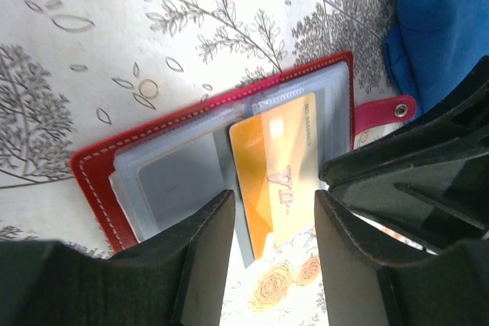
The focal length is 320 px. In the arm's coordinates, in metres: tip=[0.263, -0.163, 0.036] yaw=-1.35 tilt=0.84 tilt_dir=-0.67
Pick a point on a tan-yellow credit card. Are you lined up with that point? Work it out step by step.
Tan-yellow credit card: at (274, 137)
Where the gripper would land, going straight down: (254, 180)
Gap right in the image: about 0.013 m
Gap up in the image: about 0.020 m
Image right, in the arm's axes = (cos(yaw), sin(yaw)) = (cos(-1.35), sin(-1.35)) = (0.219, -0.976)
Image up, in the arm's axes = (-sin(yaw), cos(yaw)) = (0.976, 0.219)
Move = gap right * image right + gap up * image up = 0.013 * (0.219, -0.976) + 0.020 * (0.976, 0.219) = (0.022, -0.008) m
Goal = tip + move = (0.263, -0.163) + (0.022, -0.008) = (0.285, -0.171) m
Length of the move = sqrt(0.022^2 + (-0.008)^2) = 0.023 m
Lined up (within 0.02 m)? 0.023 >= 0.02, so no
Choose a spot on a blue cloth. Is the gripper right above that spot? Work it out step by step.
Blue cloth: at (470, 18)
Where the gripper would land, going straight down: (254, 180)
Gap right in the image: about 0.176 m
Gap up in the image: about 0.078 m
Image right, in the arm's axes = (cos(yaw), sin(yaw)) = (cos(-1.35), sin(-1.35)) = (0.219, -0.976)
Image up, in the arm's axes = (-sin(yaw), cos(yaw)) = (0.976, 0.219)
Move = gap right * image right + gap up * image up = 0.176 * (0.219, -0.976) + 0.078 * (0.976, 0.219) = (0.115, -0.155) m
Goal = tip + move = (0.263, -0.163) + (0.115, -0.155) = (0.378, -0.318) m
Length of the move = sqrt(0.115^2 + (-0.155)^2) = 0.193 m
Lined up (within 0.02 m)? 0.193 >= 0.02, so no
